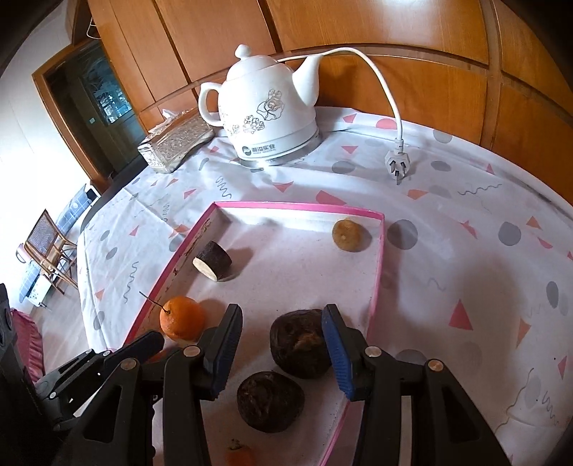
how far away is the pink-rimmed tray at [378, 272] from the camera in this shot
~13.9cm
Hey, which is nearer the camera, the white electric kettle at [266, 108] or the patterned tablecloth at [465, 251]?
The patterned tablecloth
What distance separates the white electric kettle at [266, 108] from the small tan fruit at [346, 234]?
~20.4cm
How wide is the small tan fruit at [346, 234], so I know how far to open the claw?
~2.7cm
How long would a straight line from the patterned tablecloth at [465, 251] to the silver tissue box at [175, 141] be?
~55.4cm
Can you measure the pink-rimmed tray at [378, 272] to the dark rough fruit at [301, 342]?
~6.8cm
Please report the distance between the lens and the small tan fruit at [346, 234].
~17.5cm
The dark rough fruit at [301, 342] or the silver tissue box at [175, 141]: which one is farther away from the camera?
The silver tissue box
